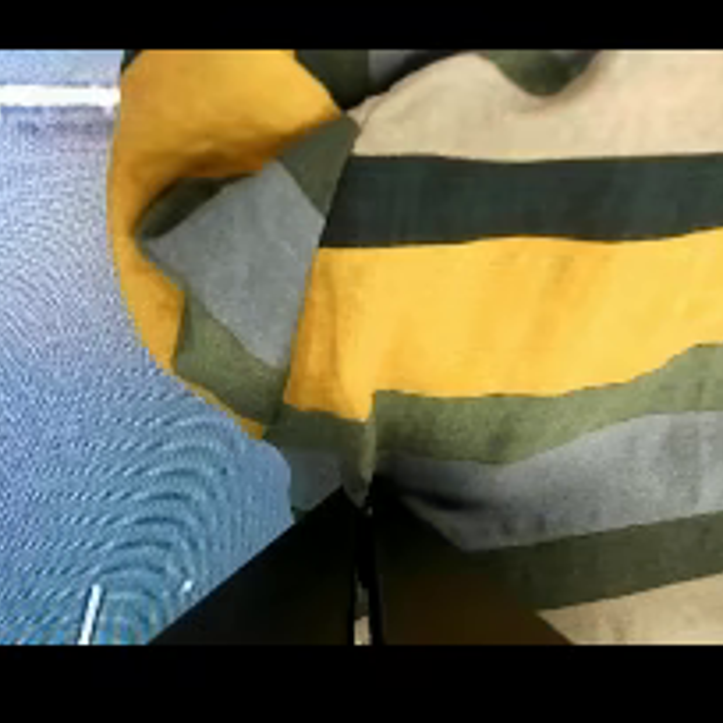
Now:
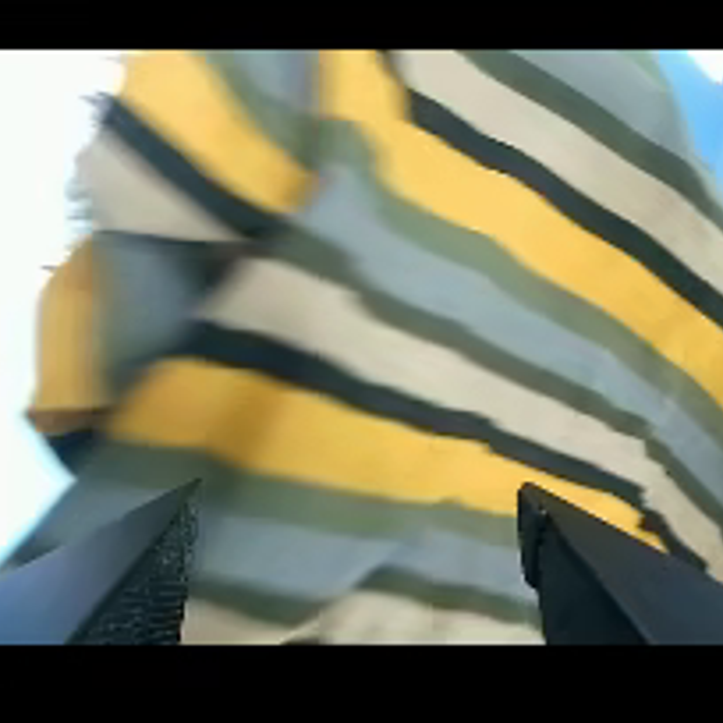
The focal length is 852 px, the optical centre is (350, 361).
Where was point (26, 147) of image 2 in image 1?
out of view
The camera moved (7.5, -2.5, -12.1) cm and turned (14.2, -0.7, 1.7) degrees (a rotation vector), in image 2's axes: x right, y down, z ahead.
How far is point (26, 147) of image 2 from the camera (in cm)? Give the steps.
Same point in image 1: out of view, so can't triangulate
Depth ≈ 28.4 cm
